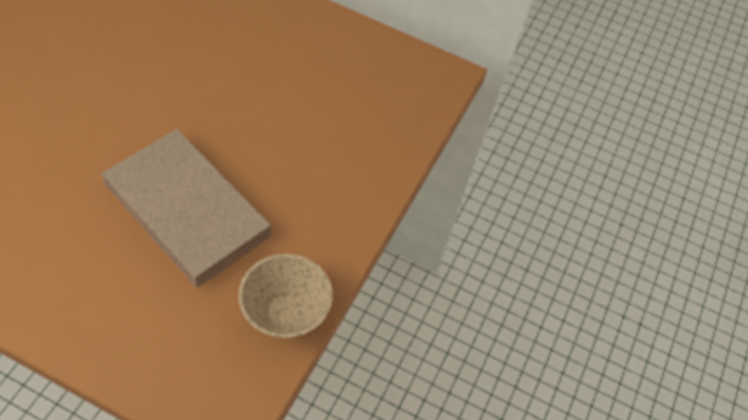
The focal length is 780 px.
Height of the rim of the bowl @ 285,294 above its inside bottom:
3.9 centimetres
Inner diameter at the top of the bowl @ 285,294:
8.9 centimetres
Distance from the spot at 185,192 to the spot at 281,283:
15.4 centimetres
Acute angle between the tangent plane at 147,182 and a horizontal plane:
0°
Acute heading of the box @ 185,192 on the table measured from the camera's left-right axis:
47°
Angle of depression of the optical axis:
56°
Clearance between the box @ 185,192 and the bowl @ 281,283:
4.0 centimetres
